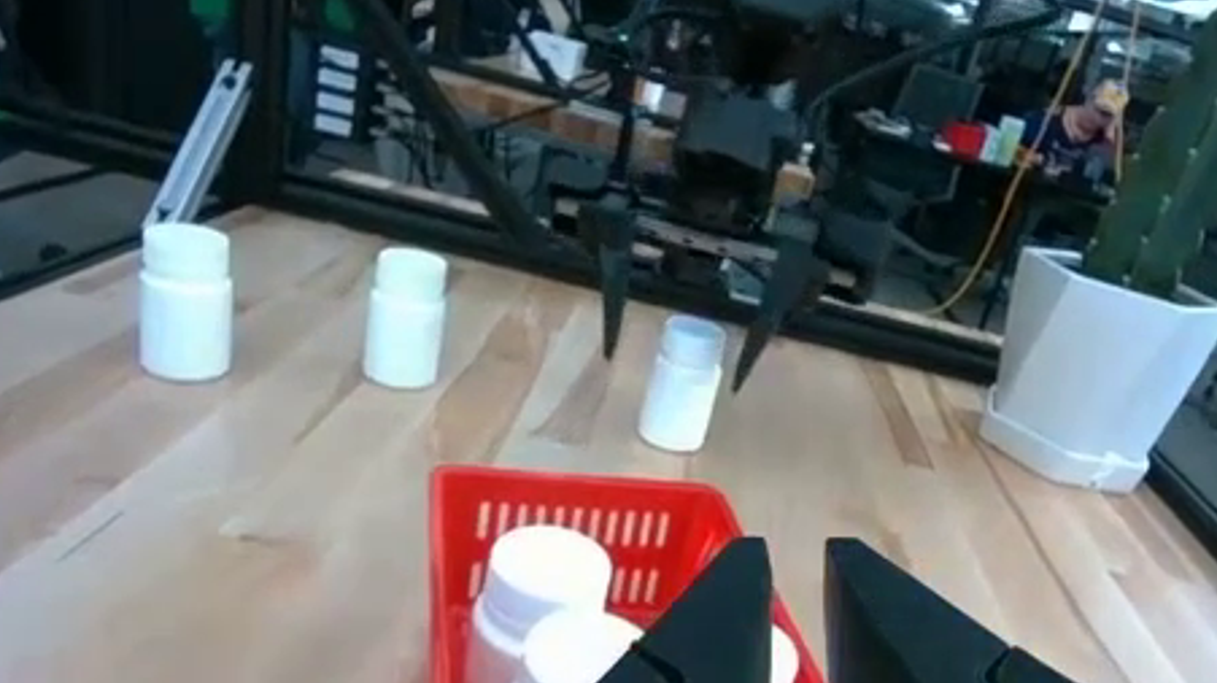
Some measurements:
Sweeping your gaze from the left side of the picture, which of the bottle at <187, 249> or the round cap at <549, 576> would you notice later?
the round cap
A point further along the ray from the bottle at <187, 249> past the round cap at <549, 576> lies on which side of the round cap at <549, 576>, right or left?
right
